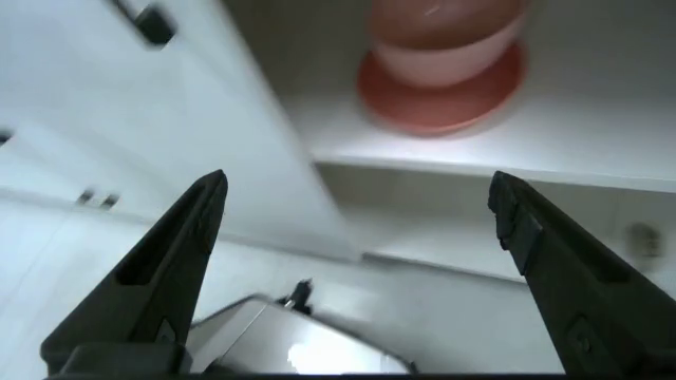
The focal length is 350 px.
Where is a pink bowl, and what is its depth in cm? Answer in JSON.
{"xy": [442, 38], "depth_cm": 36.9}
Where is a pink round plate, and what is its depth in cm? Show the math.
Pixel: (424, 111)
Edge pixels: (362, 96), (517, 87)
Size in pixels = √((517 − 362)² + (96 − 87)²) = 155 px
True size ≈ 14.4 cm
Distance = focal length × true size / size in pixels = 350 × 14.4 / 155 = 32.5 cm
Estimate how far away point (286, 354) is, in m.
0.45
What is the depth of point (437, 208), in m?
0.59
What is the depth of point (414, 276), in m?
0.67
